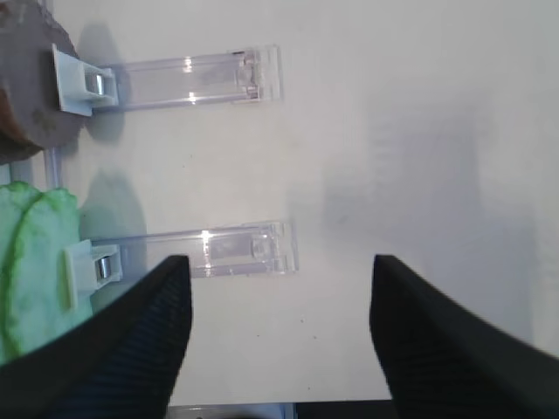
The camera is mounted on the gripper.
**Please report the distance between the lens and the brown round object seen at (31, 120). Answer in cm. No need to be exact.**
~24 centimetres

